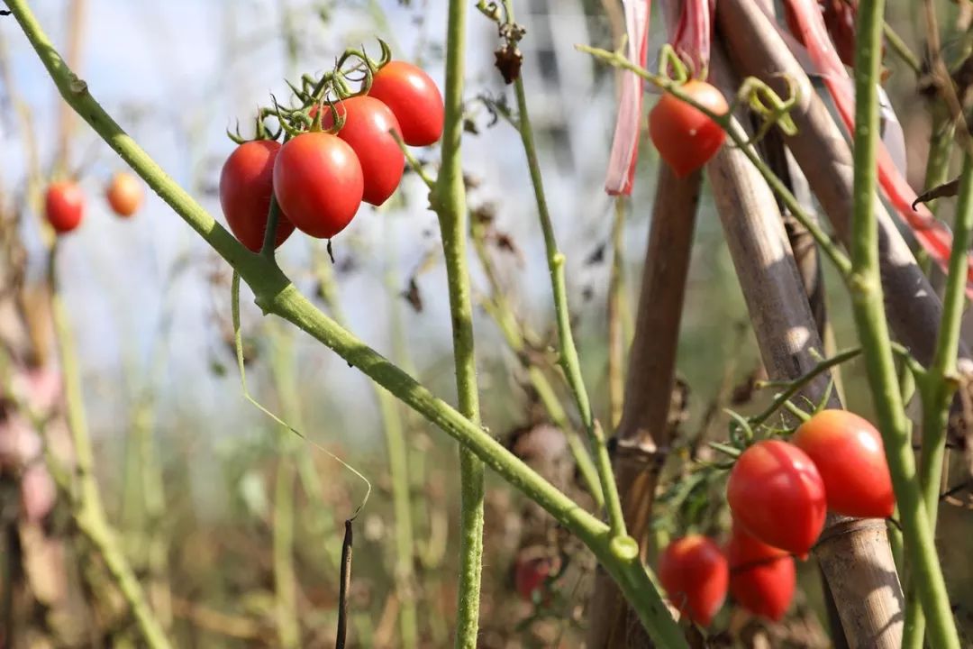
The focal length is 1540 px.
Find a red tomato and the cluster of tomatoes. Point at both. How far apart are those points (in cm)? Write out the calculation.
Red tomato: pixel (777, 495), depth ≈ 47.9 cm
Cluster of tomatoes: pixel (779, 515), depth ≈ 48.2 cm
Offset in the image plane ≈ 0.6 cm
Depth offset = 48.2 − 47.9 = 0.3 cm
Distance = √(offset in the image plane² + depth offset²) = √(0.6² + 0.3²) = 0.7 cm
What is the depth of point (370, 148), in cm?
54.0
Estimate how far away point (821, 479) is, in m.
0.485
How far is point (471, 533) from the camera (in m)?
0.537
